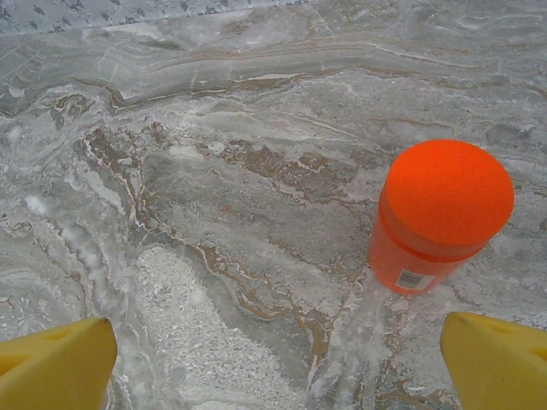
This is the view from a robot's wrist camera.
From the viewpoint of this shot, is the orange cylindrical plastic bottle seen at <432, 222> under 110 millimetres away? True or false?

false

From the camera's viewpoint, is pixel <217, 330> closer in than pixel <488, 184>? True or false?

false

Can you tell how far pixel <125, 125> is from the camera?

345 millimetres

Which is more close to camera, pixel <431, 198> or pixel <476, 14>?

pixel <431, 198>

